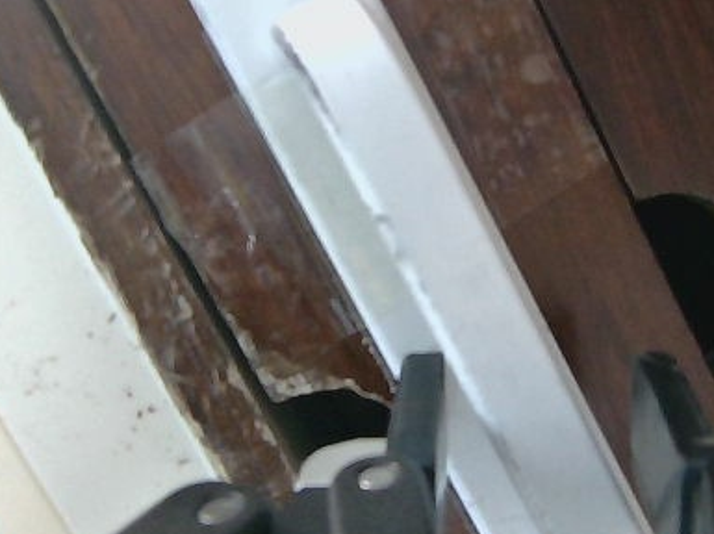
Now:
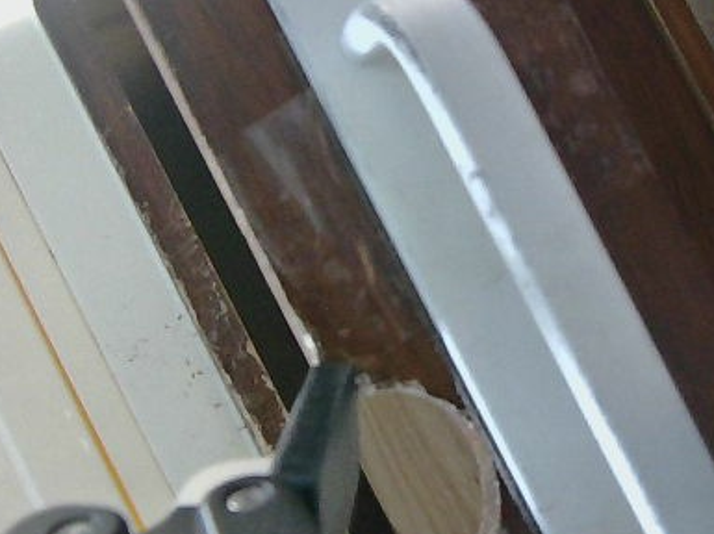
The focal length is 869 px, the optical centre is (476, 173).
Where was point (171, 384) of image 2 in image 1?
[101, 429]
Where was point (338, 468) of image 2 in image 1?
on the gripper
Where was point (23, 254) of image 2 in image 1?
out of view
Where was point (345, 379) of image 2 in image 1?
on the gripper
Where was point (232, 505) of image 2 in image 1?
on the gripper
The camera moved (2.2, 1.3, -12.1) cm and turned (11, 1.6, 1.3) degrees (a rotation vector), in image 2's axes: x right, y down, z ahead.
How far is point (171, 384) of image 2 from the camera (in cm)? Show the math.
In image 1: (101, 429)
Lens distortion: small
Without the rotation = (101, 429) rotated by (-11, -1.6, -1.3) degrees = (48, 639)
Parallax in y = 639 - 384 = 255 px
Pixels from centre = 639 - 173 = 466 px
Depth = (focal length × move down - pixels from centre × move ahead) / parallax = (869 × 1.3 - 466 × (-12.1)) / 255 = (1129.7 - (-5638.6)) / 255 = 6768.3 / 255 = 26.5 cm
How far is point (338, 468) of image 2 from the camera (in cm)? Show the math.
In image 1: it moves with the camera, so can't triangulate
Depth ≈ 13.5 cm
